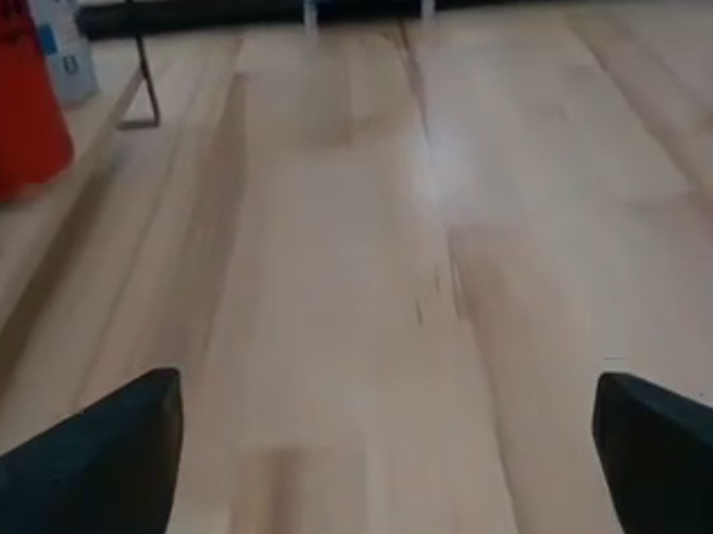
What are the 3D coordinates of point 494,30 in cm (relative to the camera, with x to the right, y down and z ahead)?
(11.7, -20.1, 62.9)

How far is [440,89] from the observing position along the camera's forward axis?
52.8 centimetres

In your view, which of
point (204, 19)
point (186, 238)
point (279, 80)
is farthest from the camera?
point (204, 19)

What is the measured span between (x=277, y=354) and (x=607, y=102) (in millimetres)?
307

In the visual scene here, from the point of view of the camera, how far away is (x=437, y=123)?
48.1cm

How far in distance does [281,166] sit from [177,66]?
0.221m

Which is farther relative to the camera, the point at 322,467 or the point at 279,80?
the point at 279,80

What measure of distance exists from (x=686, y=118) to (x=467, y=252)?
20.3cm

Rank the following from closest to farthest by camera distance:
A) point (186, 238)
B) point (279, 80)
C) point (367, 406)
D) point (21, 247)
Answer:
1. point (367, 406)
2. point (21, 247)
3. point (186, 238)
4. point (279, 80)

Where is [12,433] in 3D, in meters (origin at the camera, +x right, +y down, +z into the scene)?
(-0.133, 0.064, 0.277)

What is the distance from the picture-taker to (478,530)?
230mm

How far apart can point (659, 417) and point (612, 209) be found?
310 mm

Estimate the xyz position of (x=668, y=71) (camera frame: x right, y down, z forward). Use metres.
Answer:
(0.223, -0.140, 0.529)

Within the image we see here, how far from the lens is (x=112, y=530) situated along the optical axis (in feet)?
0.254

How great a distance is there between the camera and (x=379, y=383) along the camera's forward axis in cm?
28.7

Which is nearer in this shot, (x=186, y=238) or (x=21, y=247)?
(x=21, y=247)

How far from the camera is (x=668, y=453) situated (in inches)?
3.51

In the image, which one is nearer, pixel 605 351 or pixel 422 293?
pixel 605 351

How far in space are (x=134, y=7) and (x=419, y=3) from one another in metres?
0.270

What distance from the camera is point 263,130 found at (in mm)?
494

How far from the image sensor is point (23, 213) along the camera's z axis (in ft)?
1.084

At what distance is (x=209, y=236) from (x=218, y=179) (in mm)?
65

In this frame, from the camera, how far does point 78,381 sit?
0.299 meters
